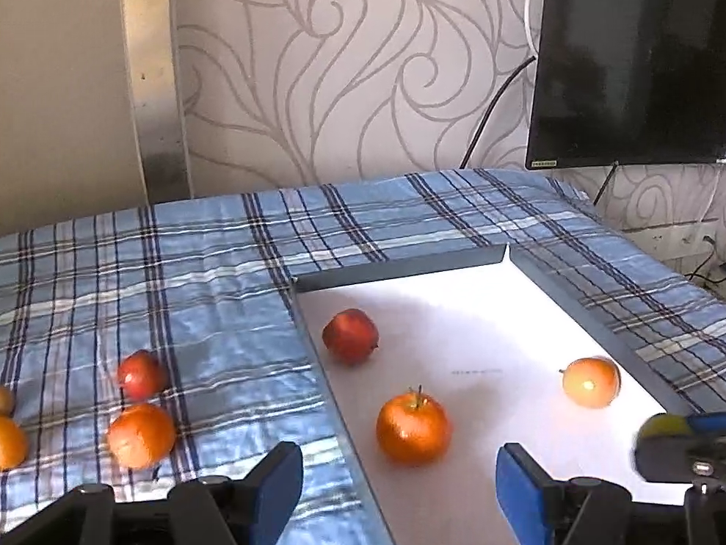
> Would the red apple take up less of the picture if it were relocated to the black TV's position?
Yes.
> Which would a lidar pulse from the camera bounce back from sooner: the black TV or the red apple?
The red apple.
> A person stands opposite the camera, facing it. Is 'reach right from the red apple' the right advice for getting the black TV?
No.
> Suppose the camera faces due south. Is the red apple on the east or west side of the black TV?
East.
